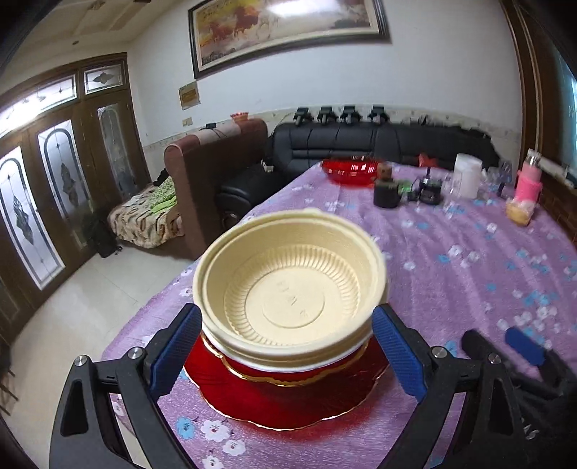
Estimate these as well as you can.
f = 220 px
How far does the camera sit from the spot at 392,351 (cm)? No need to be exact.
8 cm
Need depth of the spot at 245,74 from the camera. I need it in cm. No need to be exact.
158 cm
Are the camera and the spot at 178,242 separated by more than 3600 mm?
nope
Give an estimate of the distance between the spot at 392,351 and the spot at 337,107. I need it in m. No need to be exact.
1.85 m
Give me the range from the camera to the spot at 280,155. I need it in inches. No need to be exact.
64 in
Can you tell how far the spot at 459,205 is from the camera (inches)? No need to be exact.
17 in
